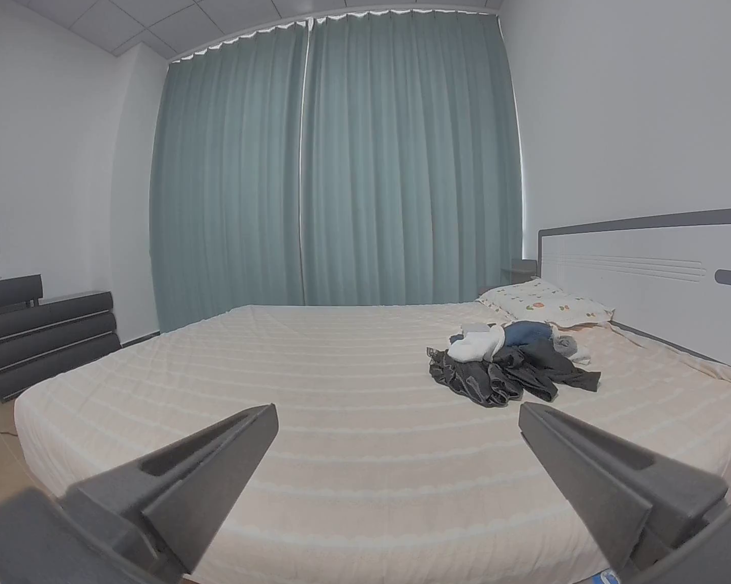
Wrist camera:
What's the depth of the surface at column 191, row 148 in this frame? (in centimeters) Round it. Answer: Looks like 200 centimeters.
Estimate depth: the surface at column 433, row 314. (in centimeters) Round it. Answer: Roughly 134 centimeters.
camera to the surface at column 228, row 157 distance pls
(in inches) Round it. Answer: It's about 77 inches away.
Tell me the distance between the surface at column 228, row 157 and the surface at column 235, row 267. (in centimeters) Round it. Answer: 94 centimeters or so.
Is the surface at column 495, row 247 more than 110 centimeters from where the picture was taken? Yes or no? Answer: Yes.
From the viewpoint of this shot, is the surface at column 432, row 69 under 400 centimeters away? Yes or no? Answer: Yes.
